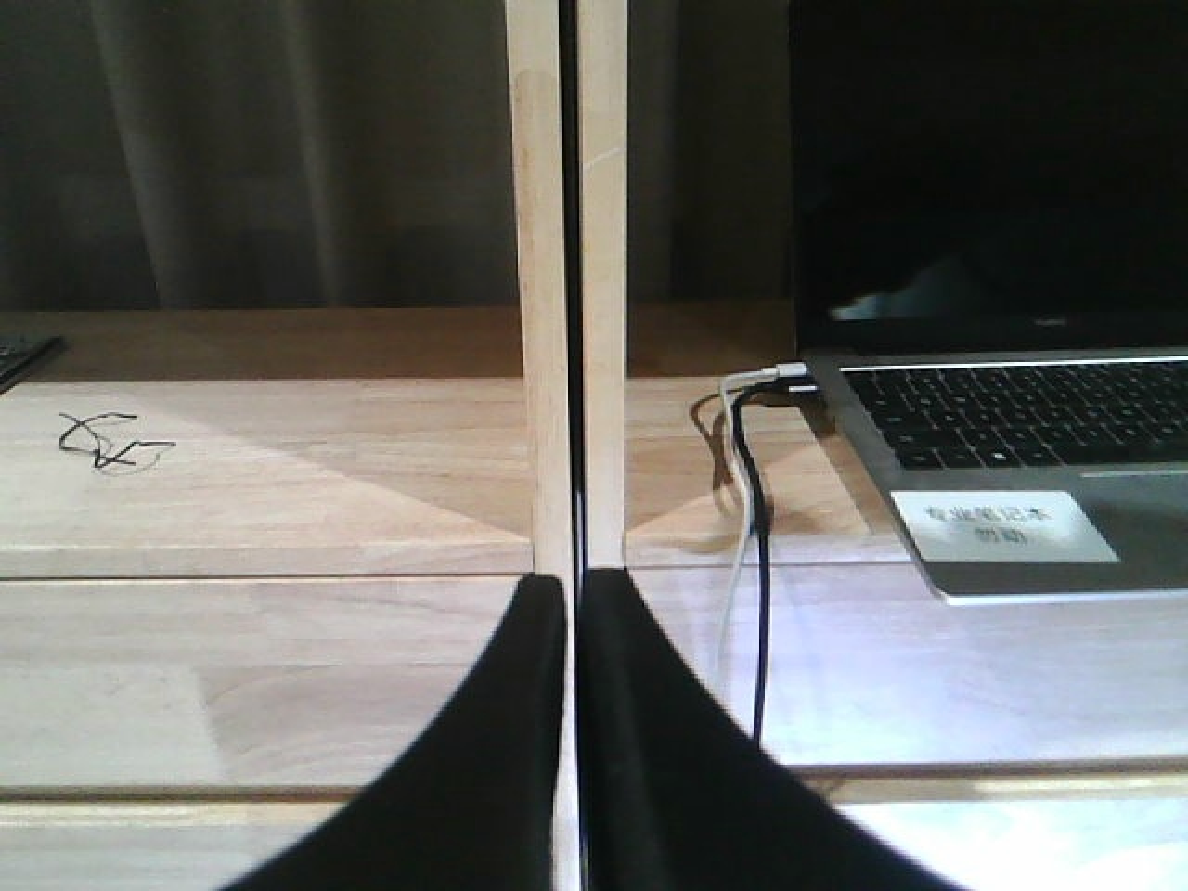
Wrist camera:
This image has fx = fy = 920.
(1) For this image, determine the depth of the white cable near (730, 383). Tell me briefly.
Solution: 548 millimetres or so.
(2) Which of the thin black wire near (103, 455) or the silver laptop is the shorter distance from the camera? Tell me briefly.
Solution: Closer: the thin black wire
